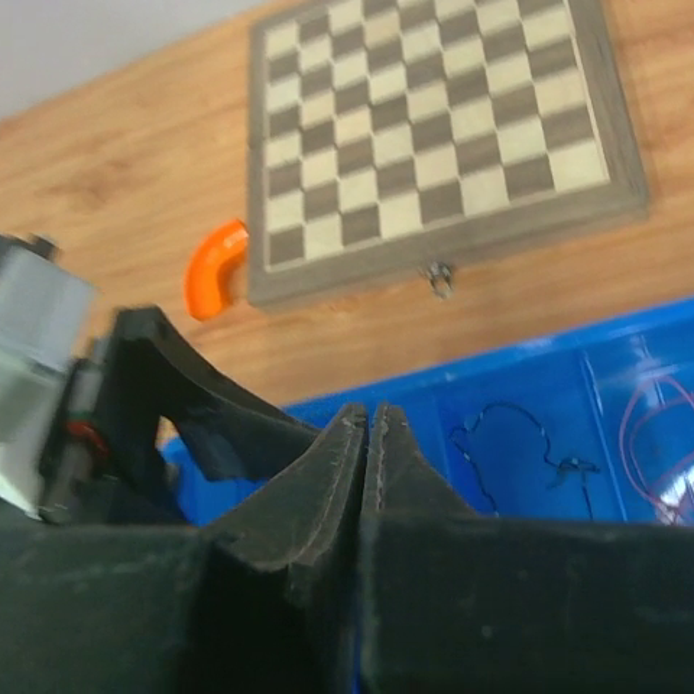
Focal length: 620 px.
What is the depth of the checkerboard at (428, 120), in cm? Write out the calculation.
Physical span ≈ 28.4 cm
Endpoints: (251, 163), (615, 77)
Apparent span = sqrt((615 - 251)^2 + (163 - 77)^2) = 374 px
Distance = focal length * physical span / apparent span = 620 * 28.4 / 374 = 47.1 cm
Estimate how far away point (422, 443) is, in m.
0.401
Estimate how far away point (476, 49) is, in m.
0.462
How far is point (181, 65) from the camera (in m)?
0.628
